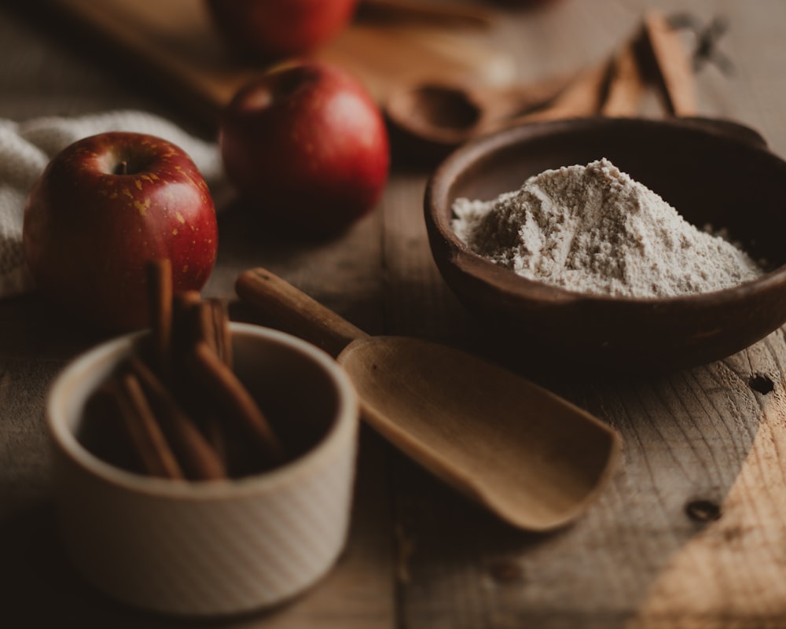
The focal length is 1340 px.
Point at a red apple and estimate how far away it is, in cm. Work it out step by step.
Location: (117, 226)
Edges: (38, 288), (194, 165)
Size in the image = sqrt((194 - 38)^2 + (288 - 165)^2) = 199 px
Physical size ≈ 7.9 cm
Depth = focal length * physical size / size in the image = 1340 * 7.9 / 199 = 53.2 cm
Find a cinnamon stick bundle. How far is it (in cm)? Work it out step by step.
Location: (189, 393)
Edges: (146, 266), (218, 478)
Size in the image = sqrt((218 - 146)^2 + (478 - 266)^2) = 224 px
Physical size ≈ 7.1 cm
Depth = focal length * physical size / size in the image = 1340 * 7.1 / 224 = 42.5 cm
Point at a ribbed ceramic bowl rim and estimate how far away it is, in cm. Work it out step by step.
Location: (204, 487)
Edges: (49, 425), (355, 423)
Size in the image = sqrt((355 - 49)^2 + (425 - 423)^2) = 306 px
Physical size ≈ 9.2 cm
Depth = focal length * physical size / size in the image = 1340 * 9.2 / 306 = 40.3 cm
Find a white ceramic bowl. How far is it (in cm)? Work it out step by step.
Location: (212, 516)
Edges: (64, 538), (354, 448)
Size in the image = sqrt((354 - 64)^2 + (538 - 448)^2) = 304 px
Physical size ≈ 9.2 cm
Depth = focal length * physical size / size in the image = 1340 * 9.2 / 304 = 40.6 cm
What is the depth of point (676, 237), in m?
0.511
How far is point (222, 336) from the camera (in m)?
0.439
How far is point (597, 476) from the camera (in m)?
0.452
